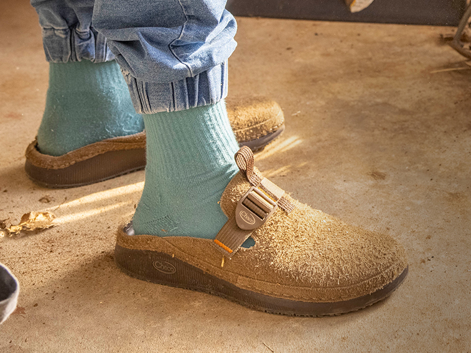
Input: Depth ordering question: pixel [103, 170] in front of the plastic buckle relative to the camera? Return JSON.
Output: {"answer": false}
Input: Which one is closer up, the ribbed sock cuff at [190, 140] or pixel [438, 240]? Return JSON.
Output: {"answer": "ribbed sock cuff at [190, 140]"}
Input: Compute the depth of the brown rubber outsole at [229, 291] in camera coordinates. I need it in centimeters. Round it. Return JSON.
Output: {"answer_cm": 74}
